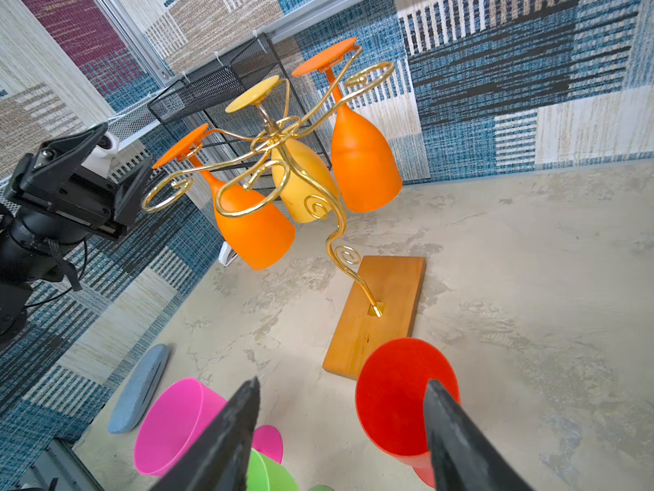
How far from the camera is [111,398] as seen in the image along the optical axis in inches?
25.15

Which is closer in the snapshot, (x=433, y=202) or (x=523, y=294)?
(x=523, y=294)

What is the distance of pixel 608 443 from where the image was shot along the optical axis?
0.853 feet

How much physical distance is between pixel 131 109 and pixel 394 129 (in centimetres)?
65.1

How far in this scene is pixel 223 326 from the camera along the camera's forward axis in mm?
623

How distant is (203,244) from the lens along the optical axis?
0.90 meters

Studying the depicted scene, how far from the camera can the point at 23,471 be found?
1.950ft

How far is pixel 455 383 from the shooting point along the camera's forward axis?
0.681ft

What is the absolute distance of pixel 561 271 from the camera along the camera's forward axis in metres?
0.38

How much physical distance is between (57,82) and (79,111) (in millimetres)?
55

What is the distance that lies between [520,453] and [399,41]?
606 mm

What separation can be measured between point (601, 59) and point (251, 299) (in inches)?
29.54

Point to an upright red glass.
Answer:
(399, 391)

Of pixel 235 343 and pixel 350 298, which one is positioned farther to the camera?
pixel 235 343

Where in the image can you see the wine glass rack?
(377, 298)

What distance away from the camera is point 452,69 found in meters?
0.50

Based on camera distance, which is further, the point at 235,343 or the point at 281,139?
the point at 235,343

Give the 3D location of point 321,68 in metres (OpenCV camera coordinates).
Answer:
(-0.005, -0.172, 0.287)

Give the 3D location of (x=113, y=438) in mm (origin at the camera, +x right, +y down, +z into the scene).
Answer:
(-408, 344, 552)
